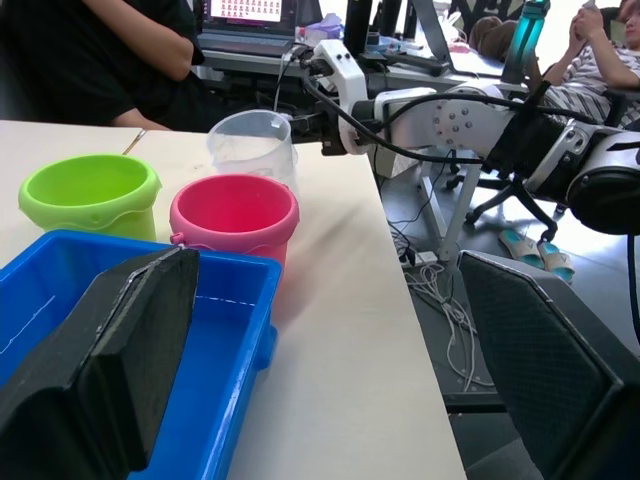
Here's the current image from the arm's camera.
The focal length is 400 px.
Check the photo: how much farther is the surface at (324, 234) than the surface at (419, 112), in mm? Digits only.
116
Check the photo: how much farther is the surface at (421, 110) than the surface at (510, 268), in mm? Digits only.
291
Check the photo: how much farther is the surface at (89, 48) than the surface at (184, 315), in mm? Digits only.
783
Estimate how far the surface at (184, 315) lies from the surface at (421, 110) in the physical scene. Answer in mm. Digits only.
338
Depth to the surface at (524, 19), please. Answer in mm. Digits only.
998
